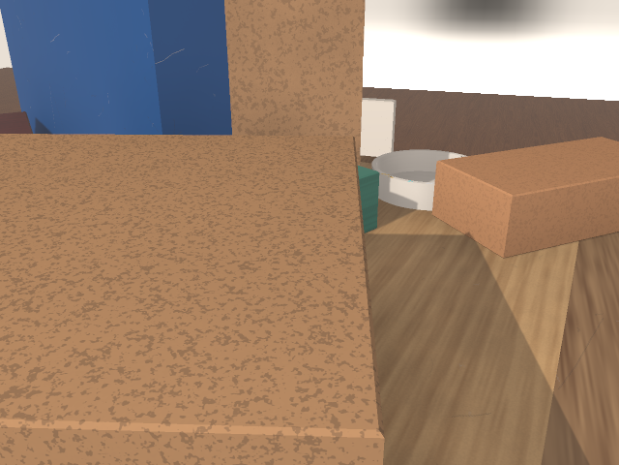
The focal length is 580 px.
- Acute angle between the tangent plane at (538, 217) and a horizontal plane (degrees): 90°
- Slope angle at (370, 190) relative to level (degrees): 90°
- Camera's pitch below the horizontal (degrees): 24°
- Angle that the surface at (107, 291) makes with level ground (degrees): 0°
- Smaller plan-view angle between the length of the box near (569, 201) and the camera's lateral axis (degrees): 23°
